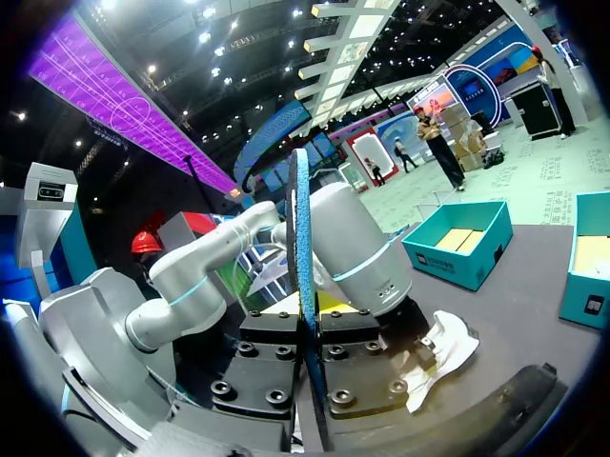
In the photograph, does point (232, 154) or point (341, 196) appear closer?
point (341, 196)

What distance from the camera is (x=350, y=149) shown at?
8234 mm

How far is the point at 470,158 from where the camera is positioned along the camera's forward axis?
3072mm

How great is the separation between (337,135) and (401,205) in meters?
5.378

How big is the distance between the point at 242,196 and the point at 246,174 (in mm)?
946

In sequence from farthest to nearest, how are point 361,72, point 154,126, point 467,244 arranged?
1. point 361,72
2. point 154,126
3. point 467,244

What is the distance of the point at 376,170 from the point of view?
7.885m

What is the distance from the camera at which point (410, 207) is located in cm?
386.4

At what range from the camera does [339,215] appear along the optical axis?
0.249 metres

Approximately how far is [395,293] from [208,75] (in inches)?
276.05

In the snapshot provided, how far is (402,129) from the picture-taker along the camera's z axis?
757.5 cm

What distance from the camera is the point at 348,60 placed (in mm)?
6033

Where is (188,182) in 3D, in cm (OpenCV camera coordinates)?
(-504.0, -153.2, 725.0)

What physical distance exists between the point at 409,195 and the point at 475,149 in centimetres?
205.6

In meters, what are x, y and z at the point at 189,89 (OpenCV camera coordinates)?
(-3.786, -4.099, 4.549)

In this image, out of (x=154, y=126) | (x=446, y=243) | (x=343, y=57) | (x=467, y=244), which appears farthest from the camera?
(x=343, y=57)

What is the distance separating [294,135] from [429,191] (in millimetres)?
6328

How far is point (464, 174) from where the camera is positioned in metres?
3.432

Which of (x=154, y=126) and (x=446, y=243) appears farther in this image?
(x=154, y=126)

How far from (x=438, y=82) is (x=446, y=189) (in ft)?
16.462

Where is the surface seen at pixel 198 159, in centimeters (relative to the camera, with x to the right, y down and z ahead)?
(-465.1, -250.8, 734.0)

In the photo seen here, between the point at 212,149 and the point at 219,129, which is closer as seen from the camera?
the point at 219,129

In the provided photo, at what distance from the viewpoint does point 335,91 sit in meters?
7.427
